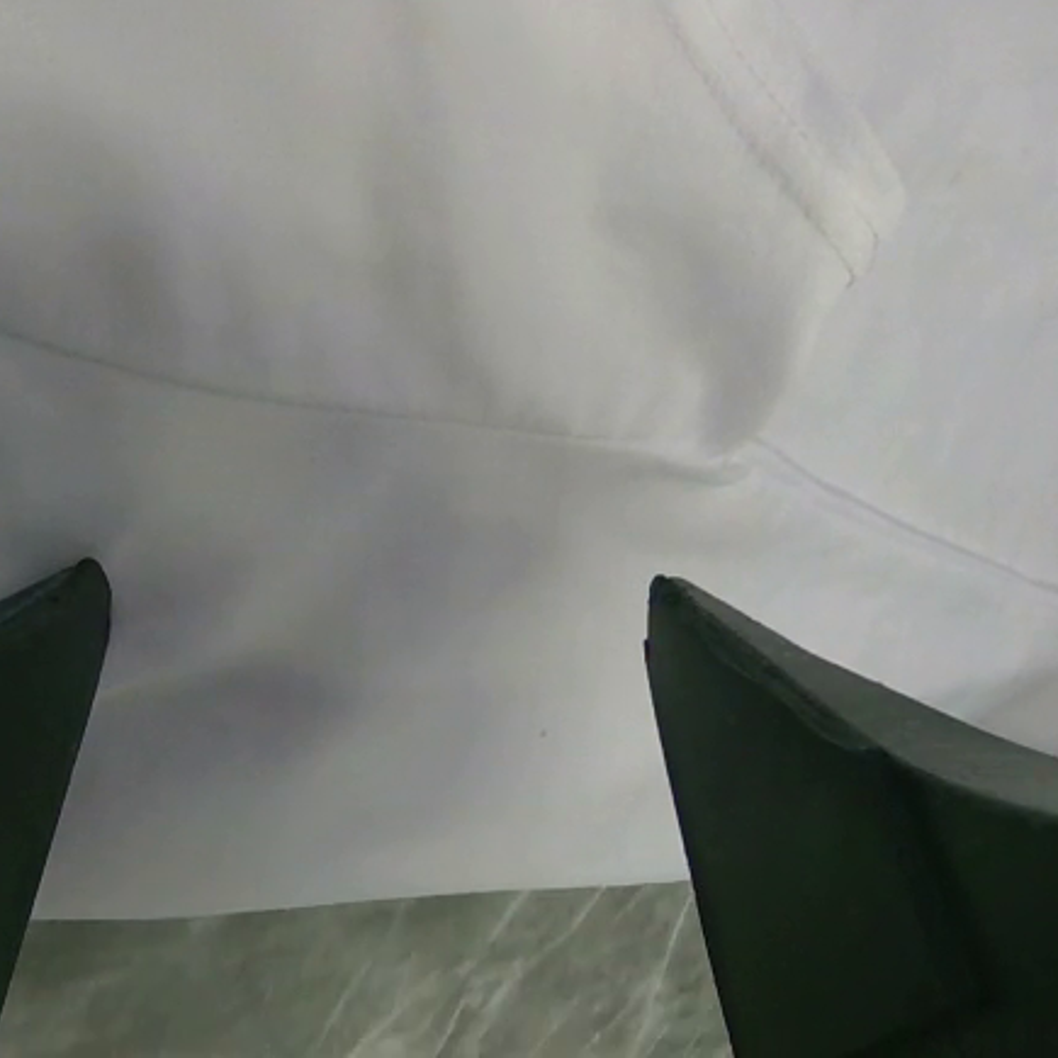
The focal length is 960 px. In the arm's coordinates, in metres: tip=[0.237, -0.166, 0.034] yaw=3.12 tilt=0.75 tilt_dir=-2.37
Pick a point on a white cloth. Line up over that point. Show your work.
White cloth: pixel (353, 266)
Spot straight below the gripper: (298, 536)
Gap right in the image: about 0.011 m
Gap up in the image: about 0.046 m
Image right, in the arm's axes = (cos(yaw), sin(yaw)) = (cos(3.12), sin(3.12)) = (-1.000, 0.022)
Image up, in the arm's axes = (-sin(yaw), cos(yaw)) = (-0.022, -1.000)
Move = gap right * image right + gap up * image up = 0.011 * (-1.000, 0.022) + 0.046 * (-0.022, -1.000) = (-0.012, -0.046) m
New position = tip + move = (0.237, -0.166) + (-0.012, -0.046) = (0.225, -0.212) m
Distance to move = sqrt((-0.012)^2 + (-0.046)^2) = 0.048 m
Lined up before the move (within 0.02 m)? 0.048 >= 0.02, so no
